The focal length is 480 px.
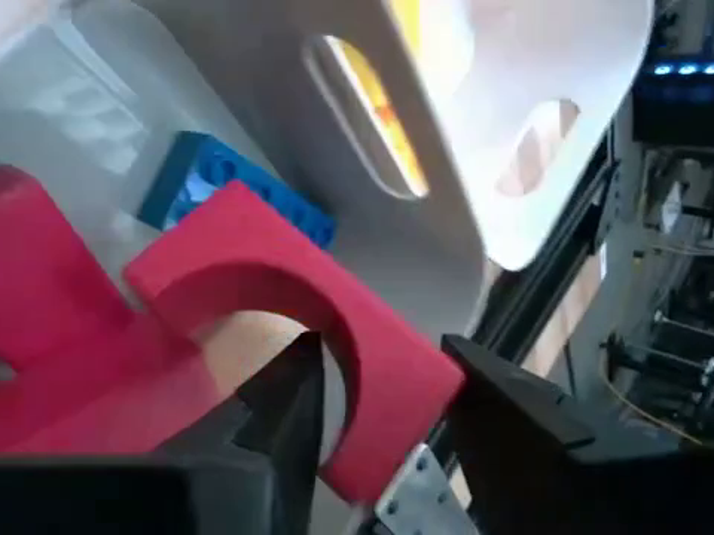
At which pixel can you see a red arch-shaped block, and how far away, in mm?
(274, 283), 94 mm

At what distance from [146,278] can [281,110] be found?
77 mm

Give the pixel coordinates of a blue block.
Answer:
[189,161]

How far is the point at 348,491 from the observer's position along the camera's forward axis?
7.7 centimetres

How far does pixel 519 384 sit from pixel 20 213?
0.103 metres

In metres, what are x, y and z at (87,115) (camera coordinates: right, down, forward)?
(-0.074, -0.041, 0.129)

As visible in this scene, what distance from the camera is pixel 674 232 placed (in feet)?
15.419

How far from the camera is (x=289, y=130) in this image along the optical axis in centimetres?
15.2

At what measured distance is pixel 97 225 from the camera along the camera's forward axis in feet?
0.451

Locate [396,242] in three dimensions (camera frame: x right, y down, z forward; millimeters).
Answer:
(14, -9, 178)

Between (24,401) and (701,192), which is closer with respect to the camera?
(24,401)

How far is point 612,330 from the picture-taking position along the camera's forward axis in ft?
14.483

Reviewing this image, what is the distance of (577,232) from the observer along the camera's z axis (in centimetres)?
42.6

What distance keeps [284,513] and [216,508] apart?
30 millimetres

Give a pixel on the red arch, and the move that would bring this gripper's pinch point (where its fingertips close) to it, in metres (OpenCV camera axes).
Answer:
(377, 424), offset (-0.003, 0.007, -0.028)

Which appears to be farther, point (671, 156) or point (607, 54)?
point (671, 156)

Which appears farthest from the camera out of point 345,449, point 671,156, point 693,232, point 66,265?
point 693,232

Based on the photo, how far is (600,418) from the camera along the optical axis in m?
0.068

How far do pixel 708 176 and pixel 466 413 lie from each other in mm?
5374

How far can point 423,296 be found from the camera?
6.93 inches
